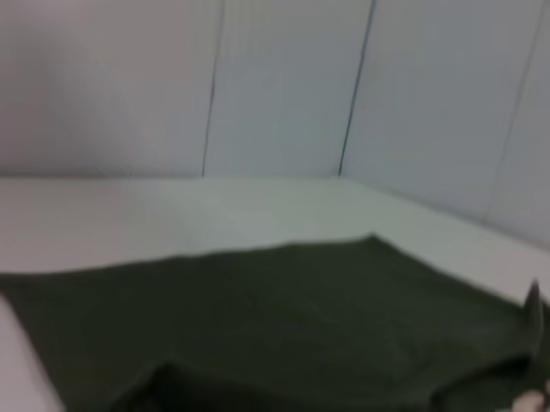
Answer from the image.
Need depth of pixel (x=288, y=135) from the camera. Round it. about 115cm
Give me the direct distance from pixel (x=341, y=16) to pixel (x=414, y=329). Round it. about 83cm
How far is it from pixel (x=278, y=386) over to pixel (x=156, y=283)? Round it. about 20cm
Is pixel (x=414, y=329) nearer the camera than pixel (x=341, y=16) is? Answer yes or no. yes
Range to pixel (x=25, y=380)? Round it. about 36cm
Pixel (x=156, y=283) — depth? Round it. about 53cm
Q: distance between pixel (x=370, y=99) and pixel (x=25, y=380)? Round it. about 101cm
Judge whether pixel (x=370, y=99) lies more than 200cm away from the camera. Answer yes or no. no
